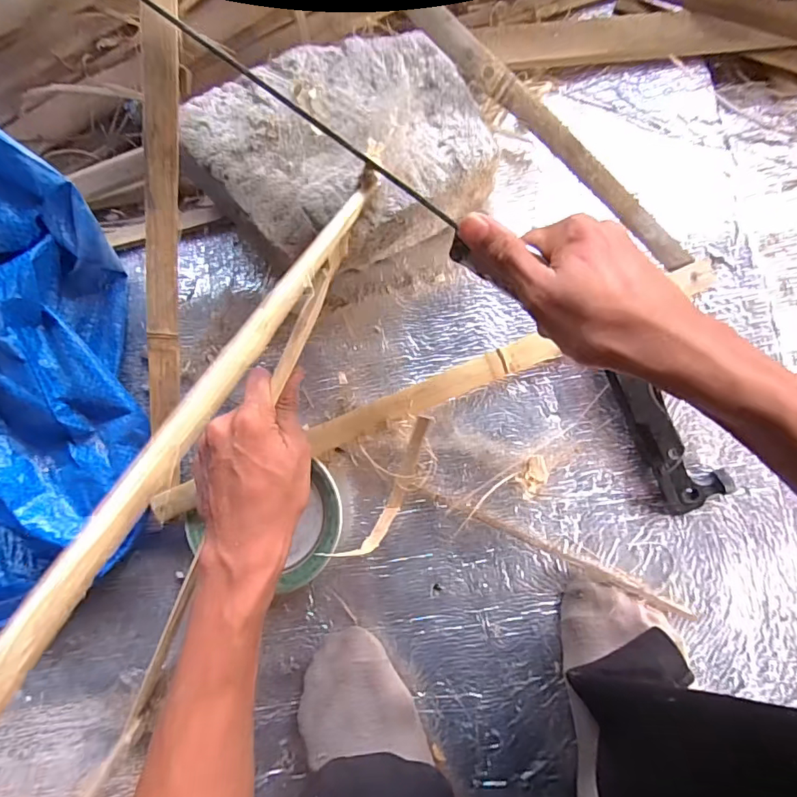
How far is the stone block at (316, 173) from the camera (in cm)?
39.8
